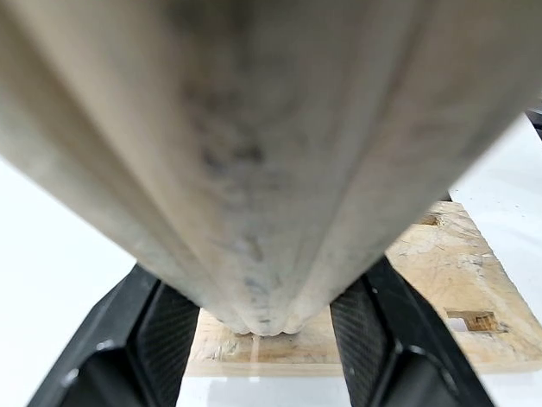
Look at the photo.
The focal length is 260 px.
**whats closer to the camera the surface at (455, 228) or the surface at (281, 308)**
the surface at (281, 308)

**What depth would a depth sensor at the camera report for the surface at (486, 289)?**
0.116 metres

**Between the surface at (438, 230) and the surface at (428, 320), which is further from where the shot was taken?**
the surface at (438, 230)

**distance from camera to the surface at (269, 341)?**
0.101 metres

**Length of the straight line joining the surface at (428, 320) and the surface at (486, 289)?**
0.086 metres

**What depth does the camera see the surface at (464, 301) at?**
0.112 metres

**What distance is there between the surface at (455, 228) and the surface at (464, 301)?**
0.043 metres

